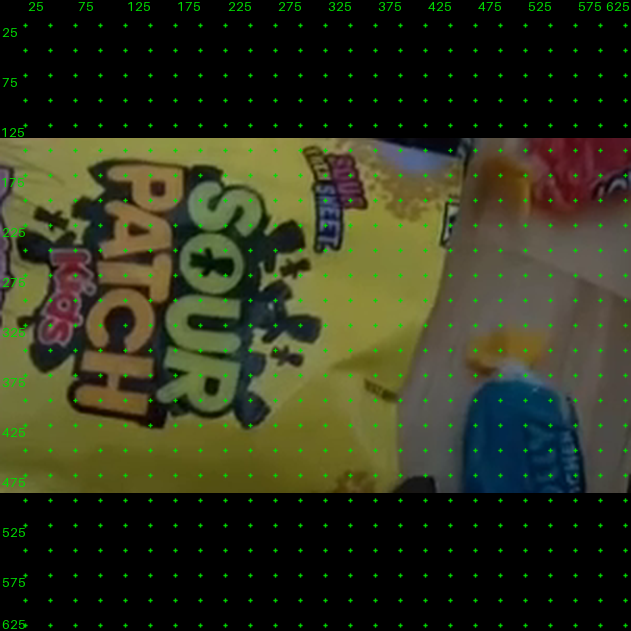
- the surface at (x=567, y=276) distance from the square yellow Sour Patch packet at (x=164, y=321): 2.9 inches
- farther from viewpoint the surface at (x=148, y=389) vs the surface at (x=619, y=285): The surface at (x=619, y=285)
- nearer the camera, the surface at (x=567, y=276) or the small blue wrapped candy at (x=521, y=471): The small blue wrapped candy at (x=521, y=471)
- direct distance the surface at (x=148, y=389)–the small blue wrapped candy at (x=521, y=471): 2.2 inches
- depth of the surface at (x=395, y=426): 4.4 inches
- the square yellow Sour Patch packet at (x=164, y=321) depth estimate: 4.0 inches
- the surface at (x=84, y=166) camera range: 4.2 inches
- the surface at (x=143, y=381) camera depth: 3.9 inches
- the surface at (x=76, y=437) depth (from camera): 3.9 inches
